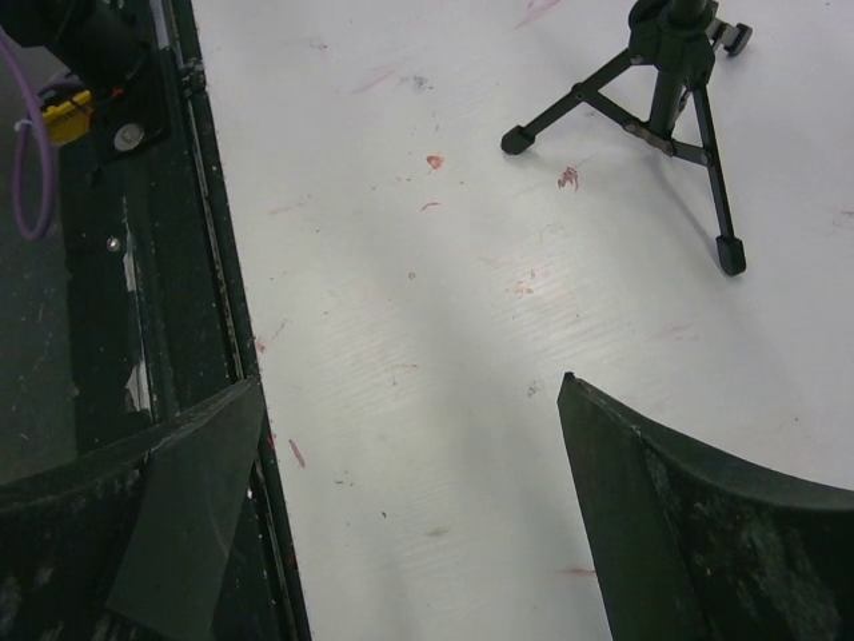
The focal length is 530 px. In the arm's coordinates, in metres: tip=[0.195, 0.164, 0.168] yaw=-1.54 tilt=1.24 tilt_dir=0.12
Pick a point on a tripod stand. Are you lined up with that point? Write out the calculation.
Tripod stand: at (677, 34)
Spot straight below the gripper: (488, 454)
Error right in the image ~ 0.109 m
Error up in the image ~ 0.171 m
Image right, in the arm's axes = (cos(yaw), sin(yaw)) = (cos(-1.54), sin(-1.54)) = (0.031, -1.000)
Image up, in the arm's axes = (-sin(yaw), cos(yaw)) = (1.000, 0.031)
Move = error right * image right + error up * image up = 0.109 * (0.031, -1.000) + 0.171 * (1.000, 0.031) = (0.174, -0.104) m
Target = tip + move = (0.195, 0.164) + (0.174, -0.104) = (0.369, 0.060) m
Length of the move = sqrt(0.174**2 + (-0.104)**2) = 0.203 m
Lined up (within 0.02 m)? 0.203 >= 0.02, so no
